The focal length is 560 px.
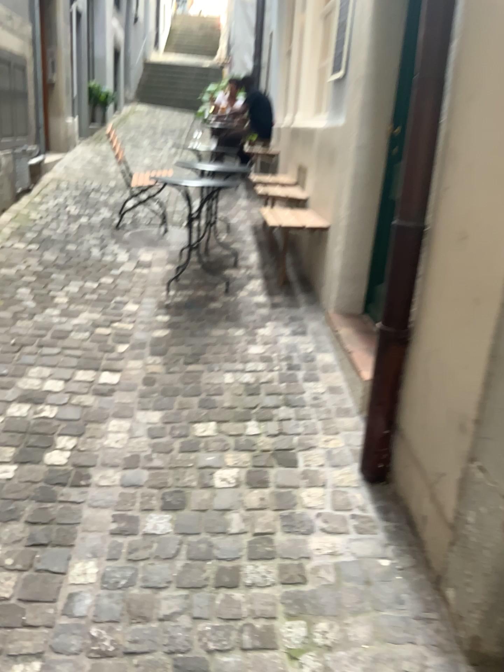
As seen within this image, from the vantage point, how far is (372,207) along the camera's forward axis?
3.29 meters

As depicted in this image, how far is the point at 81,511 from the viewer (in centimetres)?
198

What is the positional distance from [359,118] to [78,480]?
2.38 m

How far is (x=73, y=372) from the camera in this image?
280 cm

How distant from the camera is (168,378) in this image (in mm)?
2834

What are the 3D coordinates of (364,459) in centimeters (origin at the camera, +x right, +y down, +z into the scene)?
(44, 51, 219)

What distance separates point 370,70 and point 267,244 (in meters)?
1.91

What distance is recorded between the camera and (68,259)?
14.0ft

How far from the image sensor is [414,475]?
6.39 feet

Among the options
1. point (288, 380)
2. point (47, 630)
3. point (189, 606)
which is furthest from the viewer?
point (288, 380)

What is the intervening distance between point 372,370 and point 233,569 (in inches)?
33.8

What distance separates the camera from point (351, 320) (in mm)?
3283

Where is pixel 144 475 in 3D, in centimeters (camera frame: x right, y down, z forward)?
(-41, 57, 217)

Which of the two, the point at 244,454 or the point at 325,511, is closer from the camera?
the point at 325,511

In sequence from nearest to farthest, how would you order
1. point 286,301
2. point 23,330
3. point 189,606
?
1. point 189,606
2. point 23,330
3. point 286,301

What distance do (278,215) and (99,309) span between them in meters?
1.33

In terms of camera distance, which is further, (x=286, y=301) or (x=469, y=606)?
(x=286, y=301)

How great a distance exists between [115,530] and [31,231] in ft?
11.6

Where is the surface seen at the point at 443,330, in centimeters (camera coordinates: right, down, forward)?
(60, 1, 175)

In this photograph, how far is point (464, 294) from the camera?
5.27 ft

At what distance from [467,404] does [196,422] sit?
127 centimetres

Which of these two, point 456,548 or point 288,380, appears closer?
point 456,548

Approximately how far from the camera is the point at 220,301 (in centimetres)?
374
